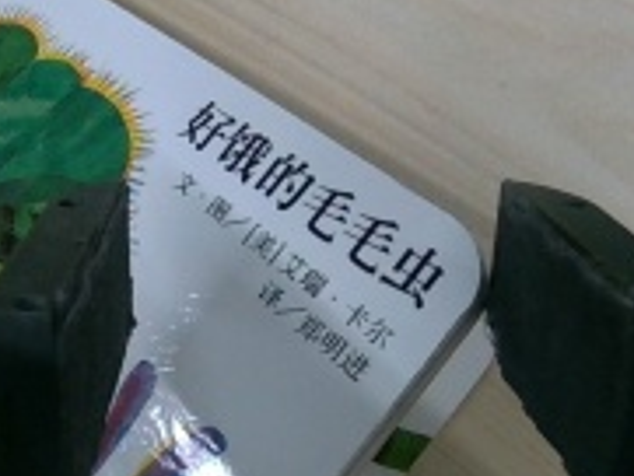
Q1. What's the range from the camera to the surface at (614,467)?
A1. 0.079 m.

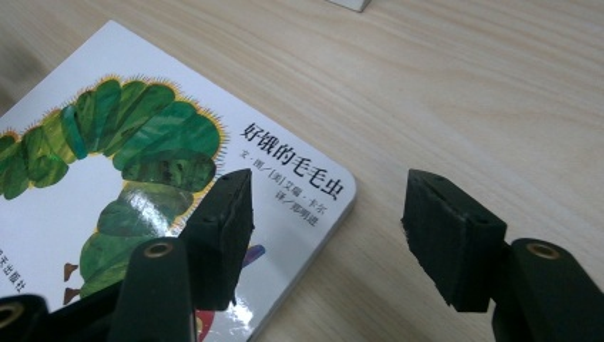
Q2. What's the range from the camera to the surface at (315,36)?
A2. 0.170 m.

